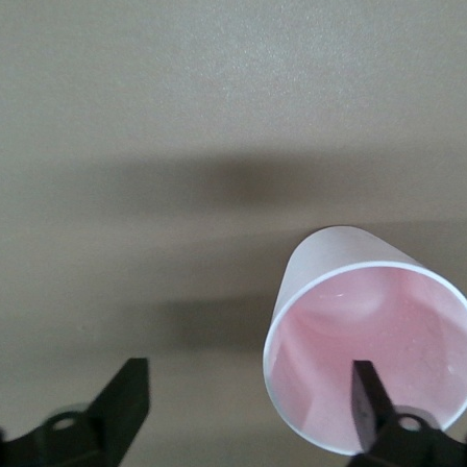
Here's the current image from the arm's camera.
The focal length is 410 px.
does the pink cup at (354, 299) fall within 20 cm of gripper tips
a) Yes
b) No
a

